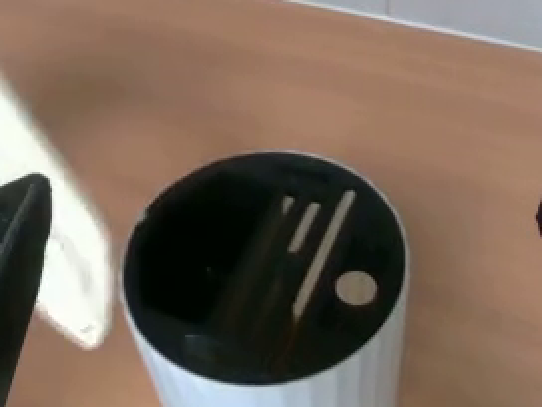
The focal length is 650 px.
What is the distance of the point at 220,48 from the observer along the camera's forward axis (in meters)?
0.832

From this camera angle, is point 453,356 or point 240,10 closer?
point 453,356

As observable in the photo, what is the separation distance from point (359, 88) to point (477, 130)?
14.4 centimetres

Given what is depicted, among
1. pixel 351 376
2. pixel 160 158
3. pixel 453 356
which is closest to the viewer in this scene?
pixel 351 376

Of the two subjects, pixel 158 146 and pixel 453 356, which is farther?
pixel 158 146

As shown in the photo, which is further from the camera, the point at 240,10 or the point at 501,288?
the point at 240,10

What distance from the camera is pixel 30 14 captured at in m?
0.927

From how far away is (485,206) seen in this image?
0.614m

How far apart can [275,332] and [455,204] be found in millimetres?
358

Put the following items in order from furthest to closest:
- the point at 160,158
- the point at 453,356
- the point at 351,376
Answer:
the point at 160,158 → the point at 453,356 → the point at 351,376

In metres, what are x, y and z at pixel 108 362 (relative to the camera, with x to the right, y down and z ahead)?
(-0.134, 0.129, 0.526)

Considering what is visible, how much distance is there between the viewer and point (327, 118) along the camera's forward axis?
2.382 ft

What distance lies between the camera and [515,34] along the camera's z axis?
73.6 cm

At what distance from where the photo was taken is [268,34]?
0.829 m

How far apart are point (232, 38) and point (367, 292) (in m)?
0.584

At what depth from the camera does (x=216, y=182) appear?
0.373 metres

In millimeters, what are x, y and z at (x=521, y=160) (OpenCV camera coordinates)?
(247, -43, 652)

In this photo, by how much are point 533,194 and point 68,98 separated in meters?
0.537

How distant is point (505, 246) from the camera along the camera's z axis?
1.905ft

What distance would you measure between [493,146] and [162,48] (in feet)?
1.427

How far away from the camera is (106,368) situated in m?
0.523

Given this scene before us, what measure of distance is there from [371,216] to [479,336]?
226 millimetres

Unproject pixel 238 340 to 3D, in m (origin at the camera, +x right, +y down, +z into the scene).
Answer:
(-0.016, 0.065, 0.308)
